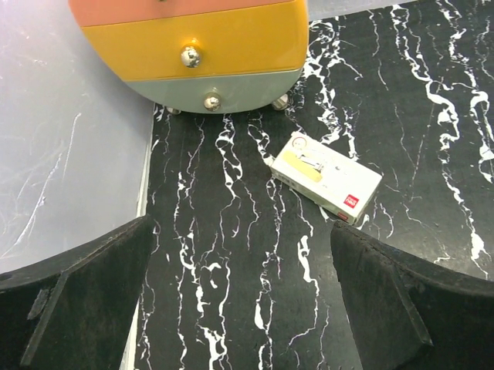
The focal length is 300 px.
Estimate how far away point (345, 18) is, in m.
0.454
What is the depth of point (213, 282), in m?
0.359
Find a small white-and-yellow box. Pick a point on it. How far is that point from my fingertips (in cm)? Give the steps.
Where the fingertips would meet: pixel (237, 225), depth ≈ 14.9 cm
Small white-and-yellow box: pixel (326, 177), depth ≈ 33.6 cm
Ahead = object depth − fingertip depth = 33.6 − 14.9 = 18.7 cm
Right of the fingertips ≈ 9.6 cm
Down from the fingertips ≈ -2.9 cm
Distance = √(ahead² + right² + down²) = √(18.7² + 9.6² + (-2.9)²) = 21.2 cm
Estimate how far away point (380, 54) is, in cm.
41.7
